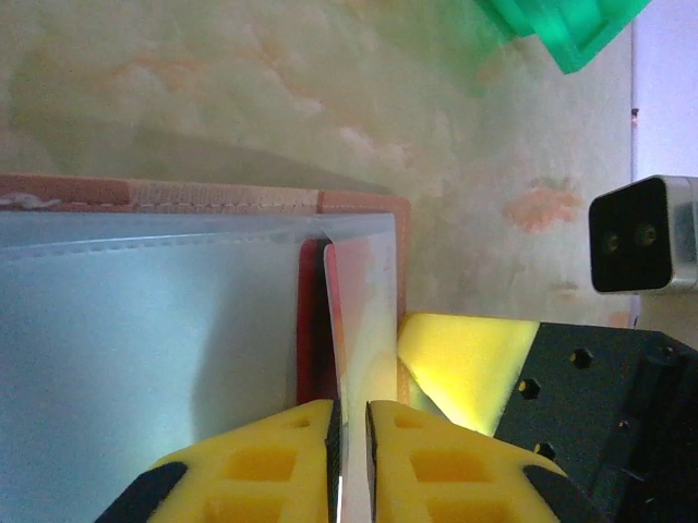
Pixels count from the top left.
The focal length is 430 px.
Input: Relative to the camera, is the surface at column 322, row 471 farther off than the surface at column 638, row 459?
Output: Nope.
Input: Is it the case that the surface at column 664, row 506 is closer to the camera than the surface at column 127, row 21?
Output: Nope.
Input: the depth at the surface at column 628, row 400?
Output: About 11.4 cm.
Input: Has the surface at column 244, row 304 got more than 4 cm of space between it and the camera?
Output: Yep.
